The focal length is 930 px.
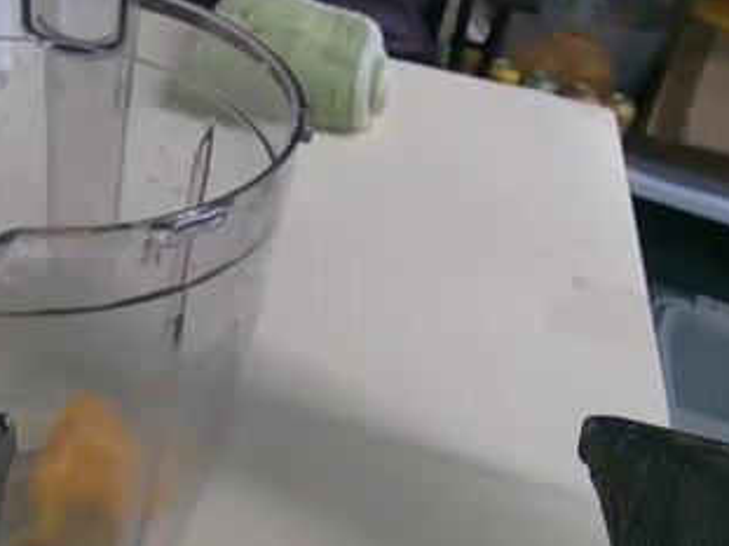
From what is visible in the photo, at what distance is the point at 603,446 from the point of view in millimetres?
97

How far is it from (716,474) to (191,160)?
0.609 feet

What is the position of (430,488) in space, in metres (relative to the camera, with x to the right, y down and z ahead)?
(0.026, 0.085, 0.367)

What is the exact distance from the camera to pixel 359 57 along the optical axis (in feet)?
2.051

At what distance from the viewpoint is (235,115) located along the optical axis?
22.9cm

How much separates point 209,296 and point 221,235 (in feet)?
0.056

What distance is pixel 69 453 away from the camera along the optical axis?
191 mm

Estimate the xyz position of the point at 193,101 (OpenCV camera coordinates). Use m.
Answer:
(-0.044, -0.044, 0.242)

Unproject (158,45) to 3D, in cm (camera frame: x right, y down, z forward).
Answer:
(-5.4, -6.0, 24.5)

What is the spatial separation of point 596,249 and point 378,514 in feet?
0.887

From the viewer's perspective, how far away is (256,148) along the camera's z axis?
218mm

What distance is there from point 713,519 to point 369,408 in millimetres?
321

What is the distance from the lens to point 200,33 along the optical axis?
23.9 centimetres

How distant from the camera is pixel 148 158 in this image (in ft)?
0.842

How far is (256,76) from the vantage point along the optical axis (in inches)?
8.82

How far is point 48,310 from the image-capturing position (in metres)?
0.155
